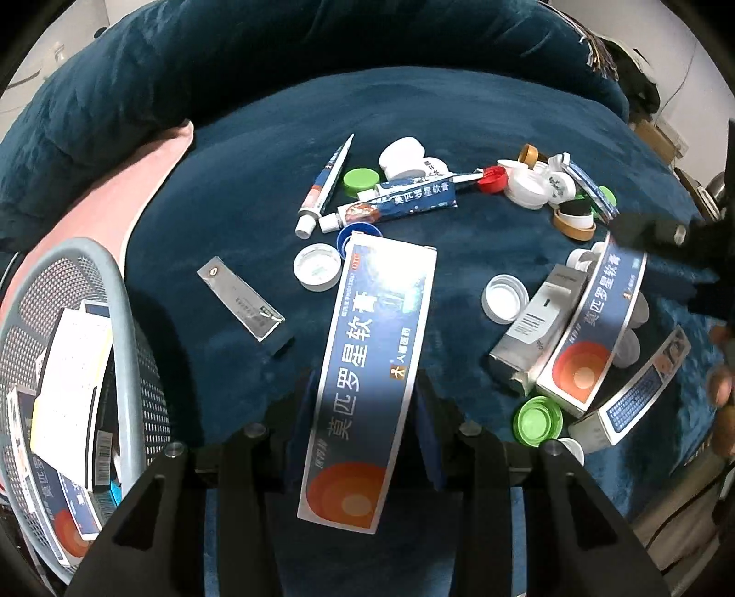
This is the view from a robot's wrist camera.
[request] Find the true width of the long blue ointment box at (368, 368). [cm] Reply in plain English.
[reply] To fit around the long blue ointment box at (368, 368), the fingers should spread 3.4 cm.
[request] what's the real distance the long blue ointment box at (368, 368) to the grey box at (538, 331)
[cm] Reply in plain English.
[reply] Between the long blue ointment box at (368, 368) and the grey box at (538, 331), the distance is 10.3 cm.
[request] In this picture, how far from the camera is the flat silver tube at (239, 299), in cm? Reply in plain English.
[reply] Relative to the camera, the flat silver tube at (239, 299) sits at a depth of 15.4 cm.
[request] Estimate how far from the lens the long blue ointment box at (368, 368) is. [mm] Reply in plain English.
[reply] The long blue ointment box at (368, 368) sits 100 mm from the camera.
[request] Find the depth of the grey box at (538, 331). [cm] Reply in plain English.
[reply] The range from the camera to the grey box at (538, 331) is 13.8 cm.
